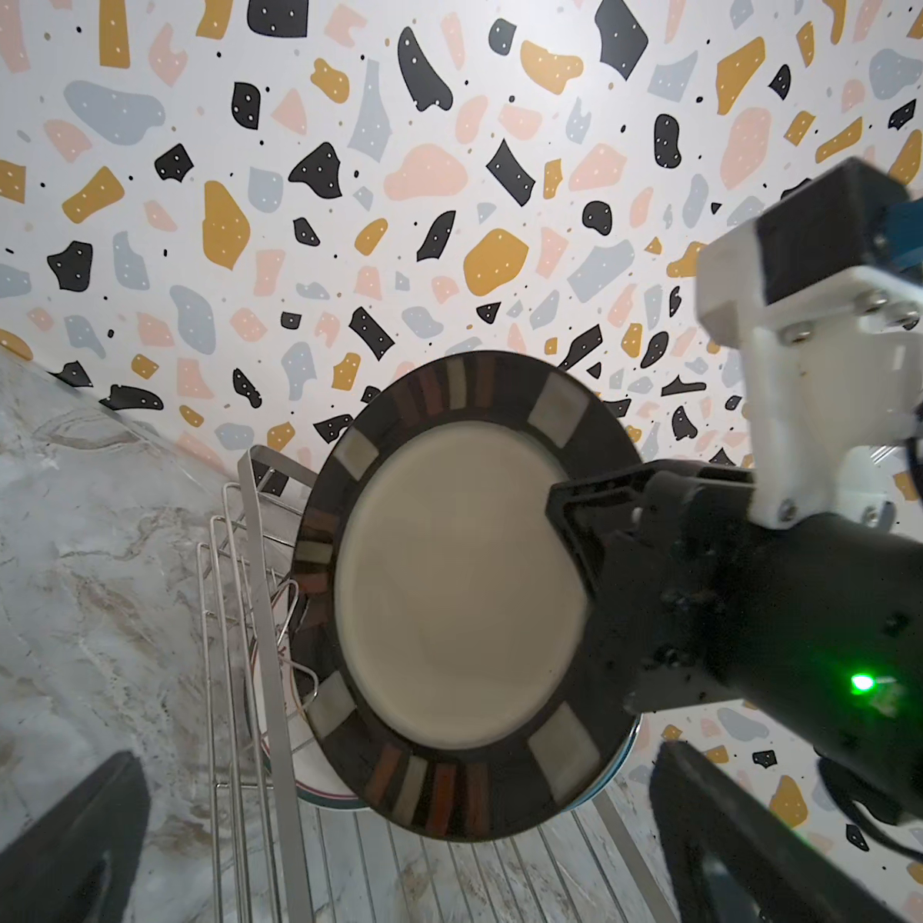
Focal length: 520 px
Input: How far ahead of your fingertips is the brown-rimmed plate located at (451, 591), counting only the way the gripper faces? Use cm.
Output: ~16cm
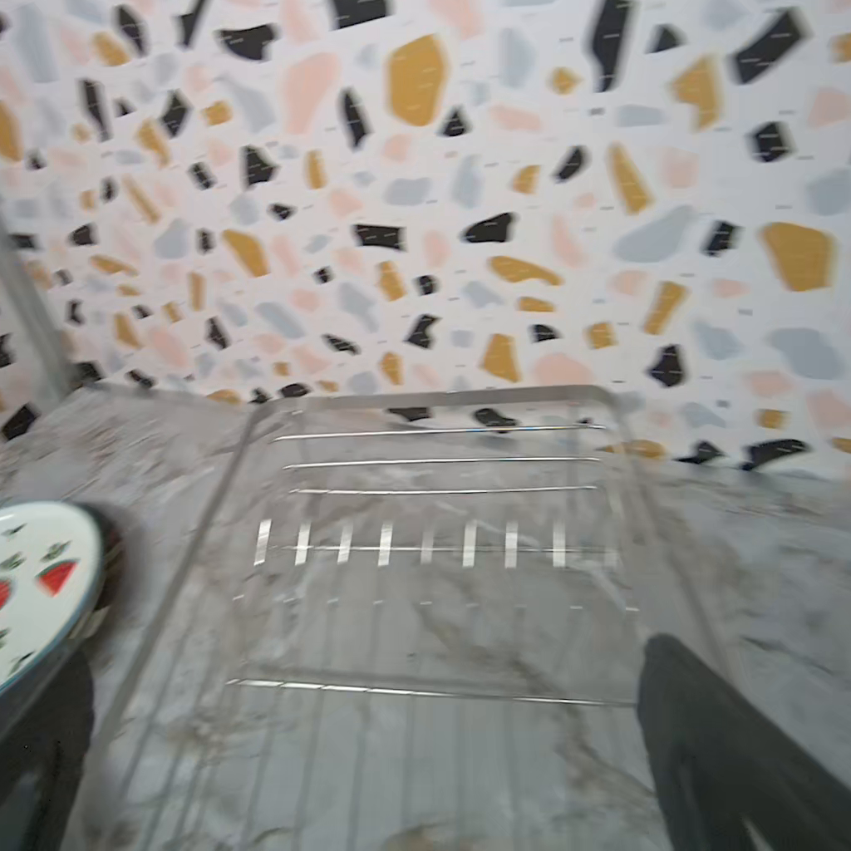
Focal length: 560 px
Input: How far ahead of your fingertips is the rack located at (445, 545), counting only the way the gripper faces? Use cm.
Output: ~30cm
